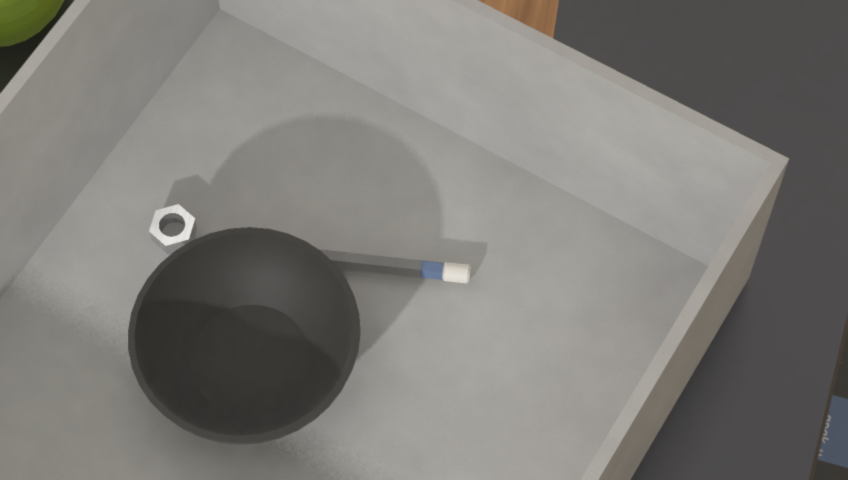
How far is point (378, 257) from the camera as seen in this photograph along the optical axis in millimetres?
934

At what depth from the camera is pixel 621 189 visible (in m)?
0.924

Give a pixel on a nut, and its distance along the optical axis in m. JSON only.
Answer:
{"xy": [168, 218], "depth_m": 0.947}

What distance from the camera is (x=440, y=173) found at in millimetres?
962

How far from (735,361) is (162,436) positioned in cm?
26.5

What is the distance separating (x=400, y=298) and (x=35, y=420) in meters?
0.176

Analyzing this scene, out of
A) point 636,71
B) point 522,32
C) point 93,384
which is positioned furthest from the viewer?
point 636,71

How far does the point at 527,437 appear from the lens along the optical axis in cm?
90.4

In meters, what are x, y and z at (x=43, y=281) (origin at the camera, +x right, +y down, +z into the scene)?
(-0.178, 0.019, 0.939)

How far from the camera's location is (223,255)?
3.011 feet

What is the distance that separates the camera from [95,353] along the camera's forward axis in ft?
3.028

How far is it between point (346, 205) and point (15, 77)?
0.179 metres

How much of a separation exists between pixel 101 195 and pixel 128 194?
0.042 ft

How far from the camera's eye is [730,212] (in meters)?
0.885

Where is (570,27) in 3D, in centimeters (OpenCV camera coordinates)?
(7.3, -10.6, 100.2)

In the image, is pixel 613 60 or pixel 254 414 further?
pixel 613 60

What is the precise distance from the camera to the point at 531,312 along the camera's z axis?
0.930m

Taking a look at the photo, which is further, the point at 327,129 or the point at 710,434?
the point at 327,129
